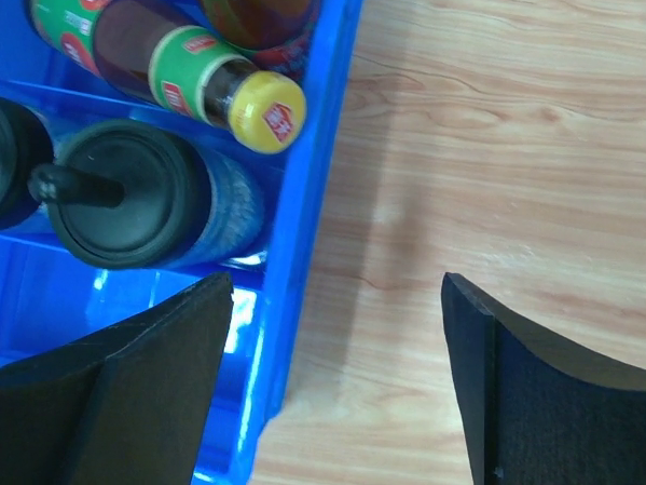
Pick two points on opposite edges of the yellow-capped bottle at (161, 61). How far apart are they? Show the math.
True span ≈ 4.4 cm
Edges: (142, 99), (186, 15)
Span in the image = √((186 - 142)² + (99 - 15)²) = 95 px
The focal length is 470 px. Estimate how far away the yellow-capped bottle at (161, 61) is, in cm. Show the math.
Distance from the camera = focal length · true span / span in the image = 470 · 4.4 / 95 = 21.8 cm
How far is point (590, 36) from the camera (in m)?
0.29
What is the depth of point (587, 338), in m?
0.28
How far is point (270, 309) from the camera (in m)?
0.21
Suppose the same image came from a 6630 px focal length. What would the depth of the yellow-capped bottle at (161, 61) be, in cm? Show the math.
Distance from the camera = focal length · true span / span in the image = 6630 · 4.4 / 95 = 307.1 cm
